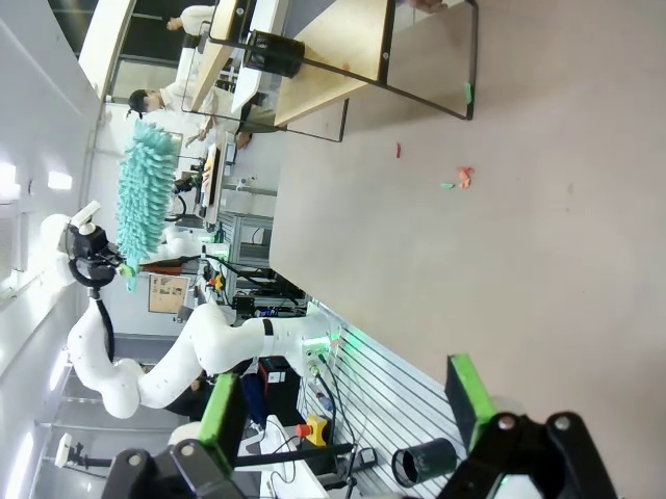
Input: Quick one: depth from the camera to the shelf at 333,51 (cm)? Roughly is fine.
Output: 53 cm
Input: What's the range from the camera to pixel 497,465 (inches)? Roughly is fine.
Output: 3 in
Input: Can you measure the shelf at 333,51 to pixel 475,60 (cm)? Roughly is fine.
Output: 22 cm
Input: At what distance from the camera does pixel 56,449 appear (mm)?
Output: 2664 mm
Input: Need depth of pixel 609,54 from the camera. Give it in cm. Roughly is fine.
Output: 28 cm
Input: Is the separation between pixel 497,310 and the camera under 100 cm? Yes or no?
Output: Yes
